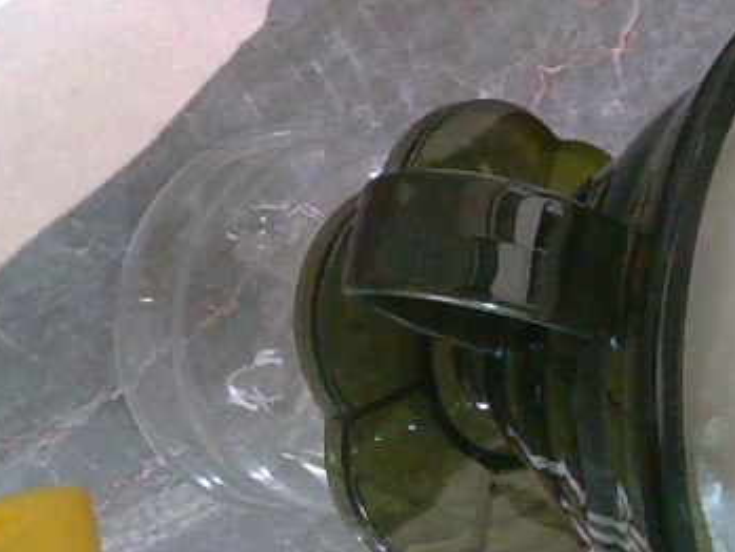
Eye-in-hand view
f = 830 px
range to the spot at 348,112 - 10 inches
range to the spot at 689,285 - 3 inches
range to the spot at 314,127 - 10 inches
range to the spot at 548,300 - 3 inches
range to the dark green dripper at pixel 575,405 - 4 inches
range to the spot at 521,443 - 5 inches
